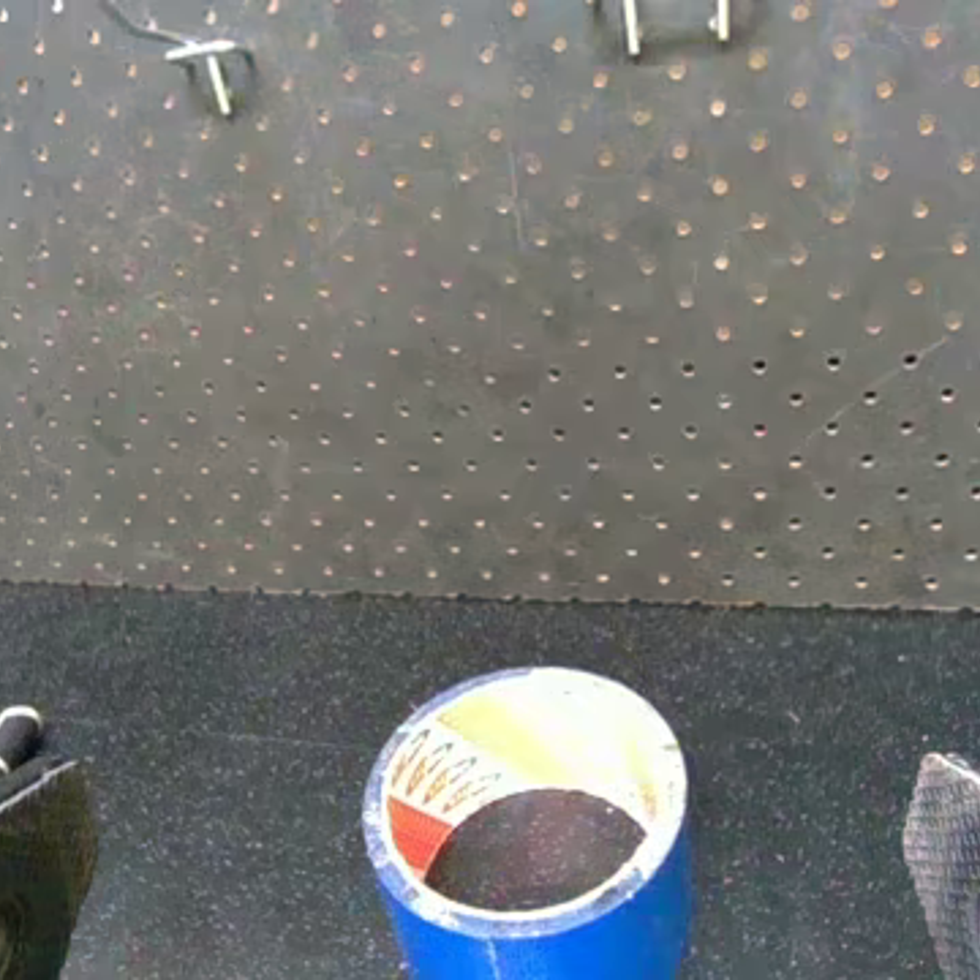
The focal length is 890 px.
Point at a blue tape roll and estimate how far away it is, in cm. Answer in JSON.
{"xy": [611, 935], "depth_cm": 20.6}
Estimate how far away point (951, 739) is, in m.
0.297
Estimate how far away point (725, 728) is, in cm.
31.5
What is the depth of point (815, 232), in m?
0.306
